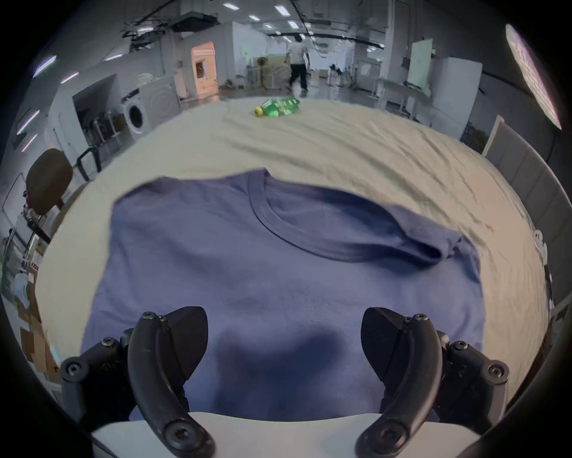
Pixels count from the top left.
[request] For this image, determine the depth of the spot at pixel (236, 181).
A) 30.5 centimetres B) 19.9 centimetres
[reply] B) 19.9 centimetres
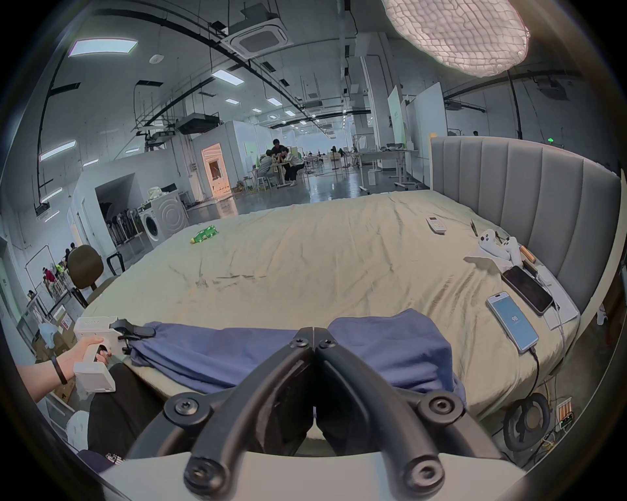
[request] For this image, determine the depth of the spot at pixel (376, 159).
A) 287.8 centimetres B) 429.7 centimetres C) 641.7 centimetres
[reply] A) 287.8 centimetres
